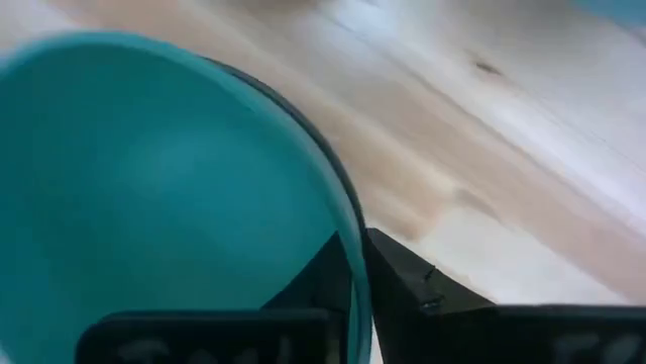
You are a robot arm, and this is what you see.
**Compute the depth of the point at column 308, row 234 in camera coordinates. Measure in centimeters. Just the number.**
13.0

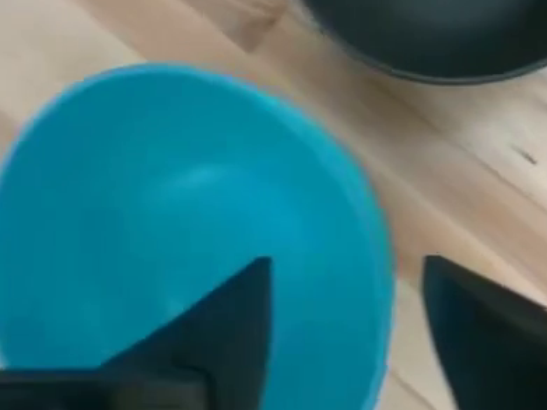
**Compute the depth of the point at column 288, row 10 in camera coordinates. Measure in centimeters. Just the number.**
25.8

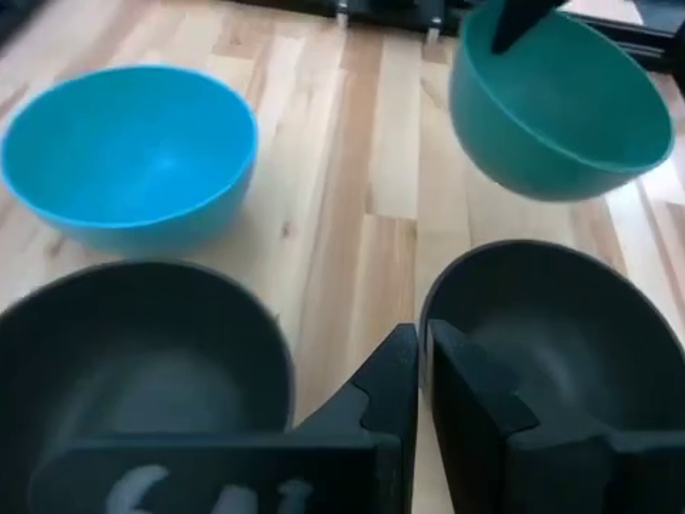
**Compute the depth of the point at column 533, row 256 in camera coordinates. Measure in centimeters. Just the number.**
28.1

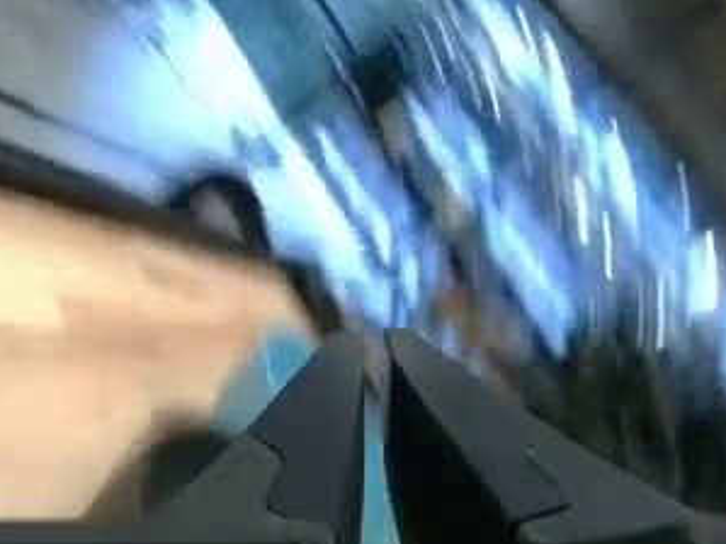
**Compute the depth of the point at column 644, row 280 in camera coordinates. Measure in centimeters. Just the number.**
314.7

